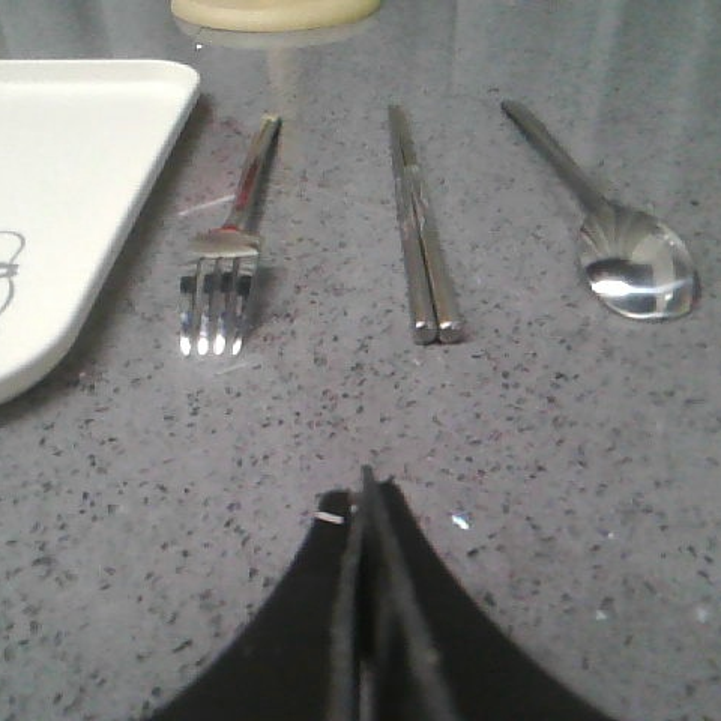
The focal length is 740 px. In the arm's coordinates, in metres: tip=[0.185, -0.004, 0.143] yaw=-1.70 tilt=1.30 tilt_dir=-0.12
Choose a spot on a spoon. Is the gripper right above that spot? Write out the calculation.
Spoon: at (637, 266)
Going straight down, the gripper lands at: (380, 676)
Gap right in the image ≈ 0.090 m
Gap up in the image ≈ 0.138 m
Image right, in the arm's axes = (cos(yaw), sin(yaw)) = (cos(-1.70), sin(-1.70)) = (-0.129, -0.992)
Image up, in the arm's axes = (-sin(yaw), cos(yaw)) = (0.992, -0.129)
Move = gap right × image right + gap up × image up = 0.090 × (-0.129, -0.992) + 0.138 × (0.992, -0.129) = (0.125, -0.107) m
Target = tip + move = (0.185, -0.004) + (0.125, -0.107) = (0.310, -0.111) m
Length of the move = √(0.125² + (-0.107)²) = 0.165 m
Lined up (within 0.02 m)? 0.165 ≥ 0.02, so no
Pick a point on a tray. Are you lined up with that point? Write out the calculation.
Tray: at (20, 165)
Going straight down, the gripper lands at: (380, 676)
Gap right in the image ≈ -0.145 m
Gap up in the image ≈ 0.227 m
Image right, in the arm's axes = (cos(yaw), sin(yaw)) = (cos(-1.70), sin(-1.70)) = (-0.129, -0.992)
Image up, in the arm's axes = (-sin(yaw), cos(yaw)) = (0.992, -0.129)
Move = gap right × image right + gap up × image up = -0.145 × (-0.129, -0.992) + 0.227 × (0.992, -0.129) = (0.244, 0.115) m
Target = tip + move = (0.185, -0.004) + (0.244, 0.115) = (0.429, 0.111) m
Length of the move = √(0.244² + 0.115²) = 0.270 m
Lined up (within 0.02 m)? 0.270 ≥ 0.02, so no
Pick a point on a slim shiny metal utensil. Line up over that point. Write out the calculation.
Slim shiny metal utensil: at (434, 311)
Going straight down, the gripper lands at: (380, 676)
Gap right in the image ≈ 0.021 m
Gap up in the image ≈ 0.113 m
Image right, in the arm's axes = (cos(yaw), sin(yaw)) = (cos(-1.70), sin(-1.70)) = (-0.129, -0.992)
Image up, in the arm's axes = (-sin(yaw), cos(yaw)) = (0.992, -0.129)
Move = gap right × image right + gap up × image up = 0.021 × (-0.129, -0.992) + 0.113 × (0.992, -0.129) = (0.109, -0.035) m
Target = tip + move = (0.185, -0.004) + (0.109, -0.035) = (0.294, -0.039) m
Length of the move = √(0.109² + (-0.035)²) = 0.114 m
Lined up already (within 0.02 m)? 0.114 ≥ 0.02, so no
